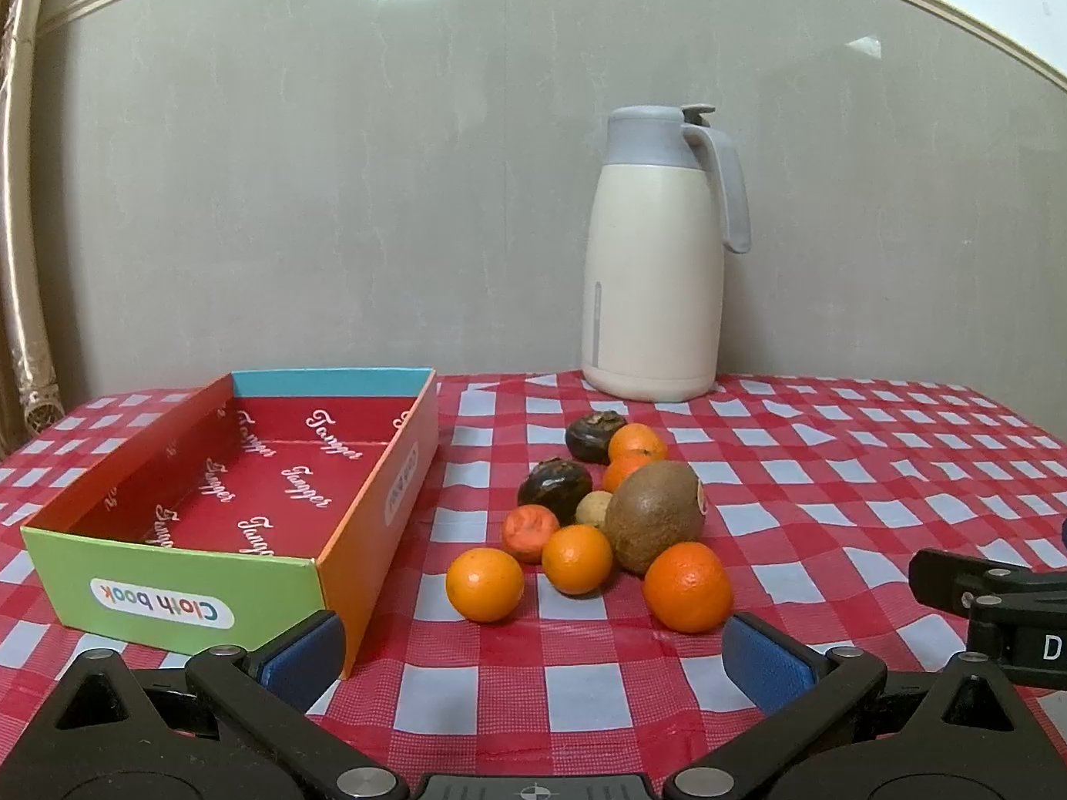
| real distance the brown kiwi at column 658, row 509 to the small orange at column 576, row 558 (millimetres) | 43 |
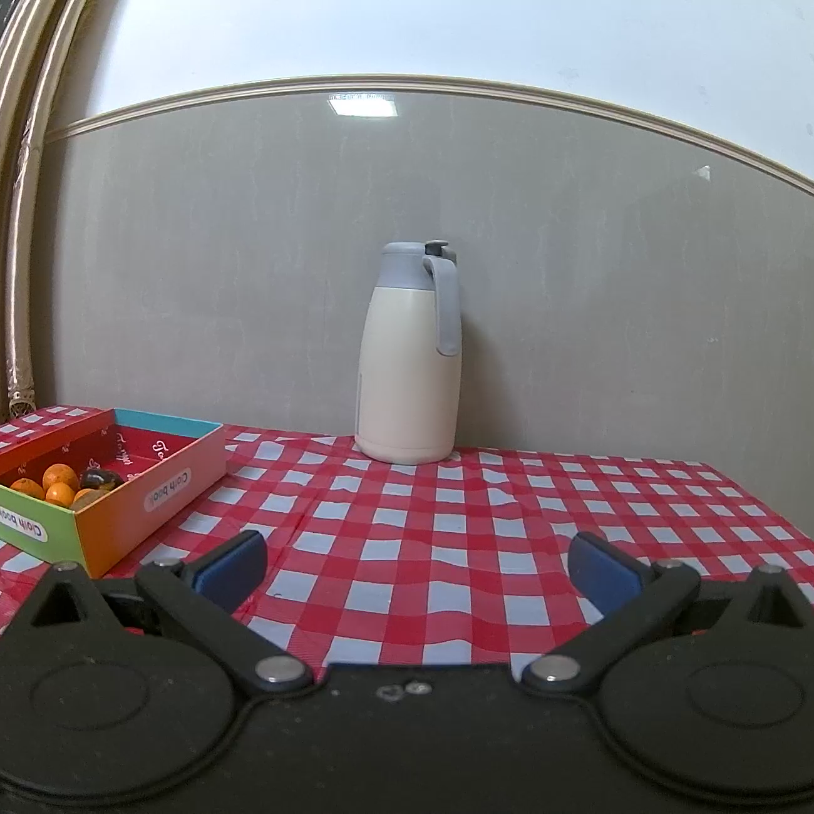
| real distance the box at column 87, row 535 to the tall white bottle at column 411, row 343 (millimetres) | 387 |
